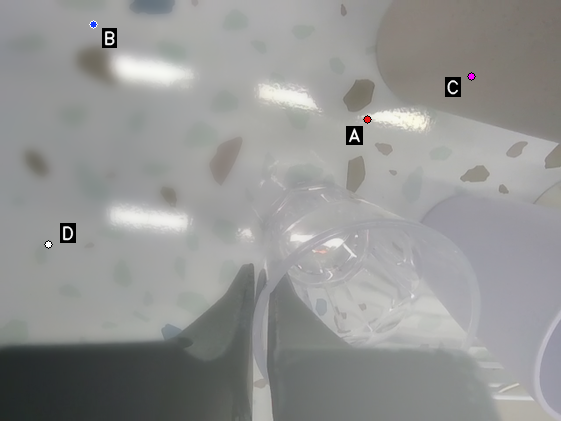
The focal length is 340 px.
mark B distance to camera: 15 centimeters
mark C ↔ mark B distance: 16 centimeters
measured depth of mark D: 18 centimeters
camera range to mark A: 19 centimeters
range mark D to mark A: 19 centimeters
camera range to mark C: 10 centimeters
